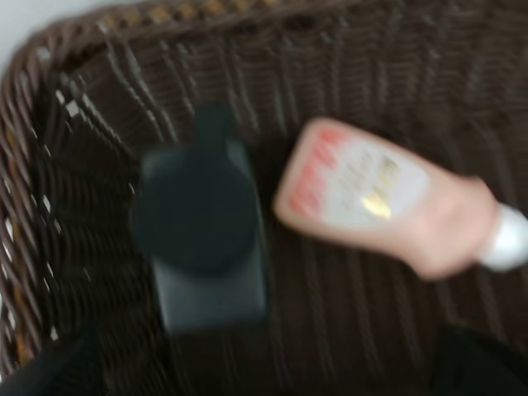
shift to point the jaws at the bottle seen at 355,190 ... right: 3.7 cm, up: 0.2 cm
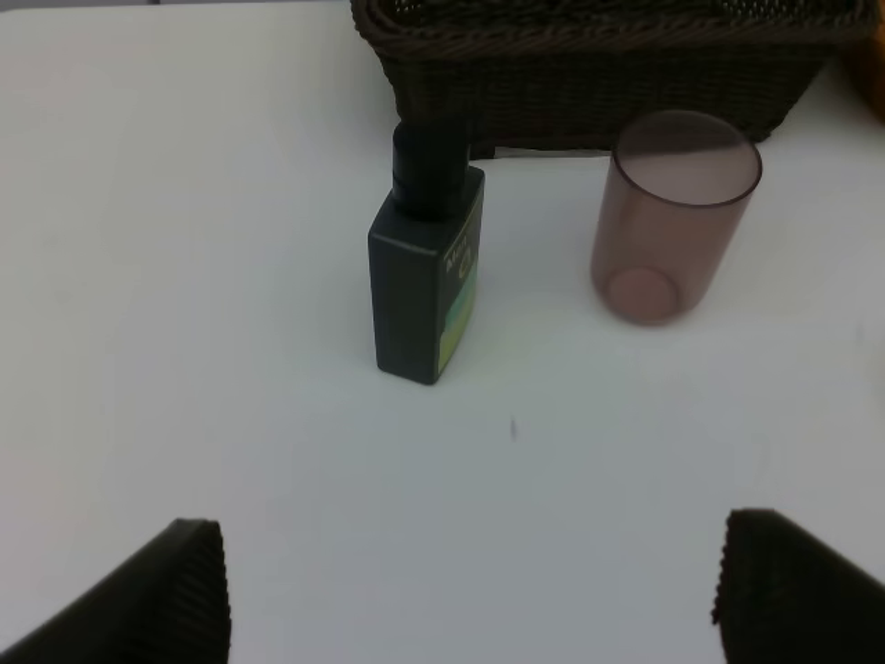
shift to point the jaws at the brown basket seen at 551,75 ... right: 5.5 cm, up: 2.5 cm
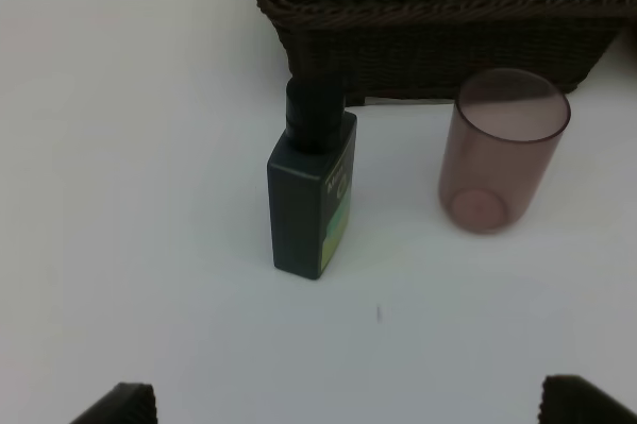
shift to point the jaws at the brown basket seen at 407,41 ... right: 5.5 cm, up: 2.5 cm
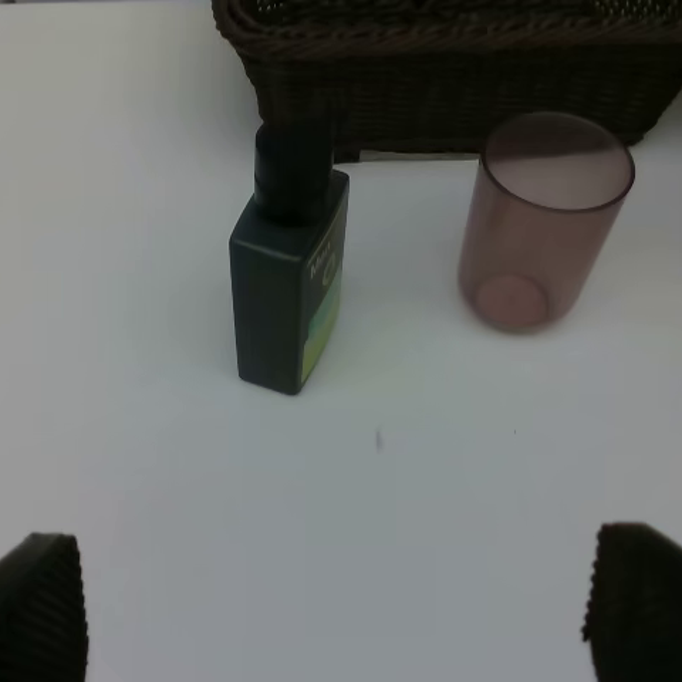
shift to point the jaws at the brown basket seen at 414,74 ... right: 5.3 cm, up: 2.7 cm
